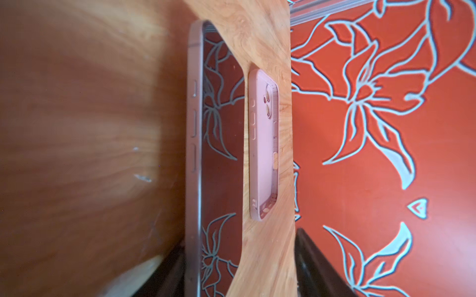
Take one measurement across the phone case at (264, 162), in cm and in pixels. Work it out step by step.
Actual span ≈ 15.3 cm
Edge pixels: (263, 71), (265, 216)
Span in pixels = √((265 − 263)² + (216 − 71)²) = 145 px
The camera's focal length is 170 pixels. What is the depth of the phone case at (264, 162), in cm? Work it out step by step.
Distance = focal length × actual span ÷ span in pixels = 170 × 15.3 ÷ 145 = 17.9 cm
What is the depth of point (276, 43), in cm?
26.5
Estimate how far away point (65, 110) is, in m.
0.051
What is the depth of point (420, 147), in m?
0.351
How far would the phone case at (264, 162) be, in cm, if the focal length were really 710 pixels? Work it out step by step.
Distance = focal length × actual span ÷ span in pixels = 710 × 15.3 ÷ 145 = 74.9 cm
